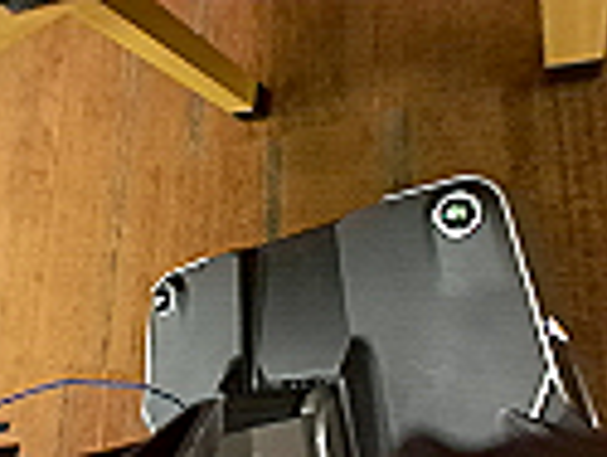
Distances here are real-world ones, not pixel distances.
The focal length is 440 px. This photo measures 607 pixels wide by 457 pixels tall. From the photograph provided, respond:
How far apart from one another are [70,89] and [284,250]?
1429mm

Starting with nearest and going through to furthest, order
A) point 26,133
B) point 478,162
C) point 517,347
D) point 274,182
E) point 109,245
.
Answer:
point 517,347 → point 478,162 → point 274,182 → point 109,245 → point 26,133

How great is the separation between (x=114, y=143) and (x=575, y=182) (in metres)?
1.328

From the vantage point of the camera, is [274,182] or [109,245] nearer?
[274,182]

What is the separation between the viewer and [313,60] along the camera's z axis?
3.481 feet

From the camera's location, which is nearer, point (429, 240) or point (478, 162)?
point (429, 240)

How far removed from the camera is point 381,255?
584 millimetres

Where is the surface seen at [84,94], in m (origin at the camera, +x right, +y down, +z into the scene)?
(-0.818, -0.501, 1.628)

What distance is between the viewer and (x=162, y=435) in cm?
12.0

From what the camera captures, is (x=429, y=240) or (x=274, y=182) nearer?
(x=429, y=240)

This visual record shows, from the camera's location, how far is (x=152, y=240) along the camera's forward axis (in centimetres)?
126.8

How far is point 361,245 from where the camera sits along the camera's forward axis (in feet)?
1.991

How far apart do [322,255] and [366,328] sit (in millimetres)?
152

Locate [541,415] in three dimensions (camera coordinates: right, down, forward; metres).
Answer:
(0.238, 0.187, 0.443)

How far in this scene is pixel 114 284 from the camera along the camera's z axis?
1335 millimetres

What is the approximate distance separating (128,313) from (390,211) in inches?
37.86

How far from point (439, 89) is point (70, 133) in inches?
54.58

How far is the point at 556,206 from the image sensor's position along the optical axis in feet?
2.408

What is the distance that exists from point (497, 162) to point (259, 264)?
0.462 m

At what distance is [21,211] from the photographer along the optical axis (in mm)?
1764

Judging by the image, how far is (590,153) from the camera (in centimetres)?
72.2

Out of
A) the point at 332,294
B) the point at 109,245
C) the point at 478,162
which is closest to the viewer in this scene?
the point at 332,294

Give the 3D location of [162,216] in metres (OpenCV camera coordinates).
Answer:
(-0.406, -0.035, 1.261)
